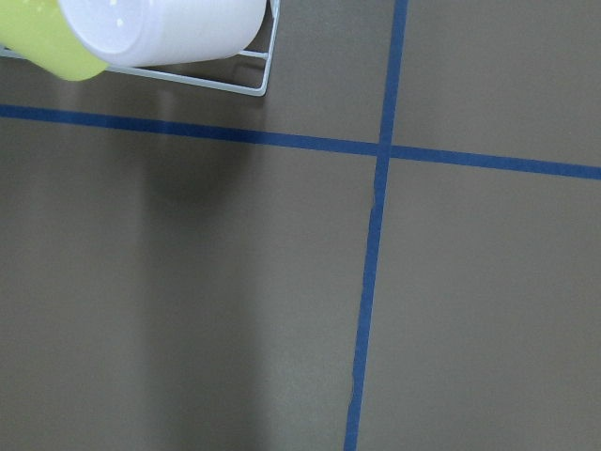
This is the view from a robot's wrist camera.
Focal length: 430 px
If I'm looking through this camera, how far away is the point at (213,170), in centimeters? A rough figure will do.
~34 centimeters
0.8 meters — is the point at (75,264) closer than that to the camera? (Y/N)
Y
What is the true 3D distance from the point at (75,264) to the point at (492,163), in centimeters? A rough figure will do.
~34 centimeters
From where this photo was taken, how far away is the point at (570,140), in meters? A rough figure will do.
~0.34 meters
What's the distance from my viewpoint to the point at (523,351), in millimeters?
~344 millimeters
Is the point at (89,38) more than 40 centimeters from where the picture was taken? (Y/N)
N
